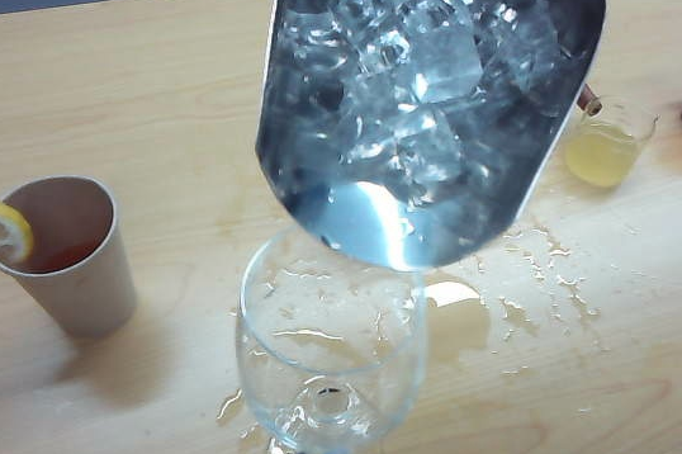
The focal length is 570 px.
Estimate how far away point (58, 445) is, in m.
0.352
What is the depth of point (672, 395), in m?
0.406
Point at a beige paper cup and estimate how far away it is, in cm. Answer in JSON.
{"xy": [76, 277], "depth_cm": 32.9}
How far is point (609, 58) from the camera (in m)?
0.645
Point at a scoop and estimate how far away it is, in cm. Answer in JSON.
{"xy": [429, 62], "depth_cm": 21.4}
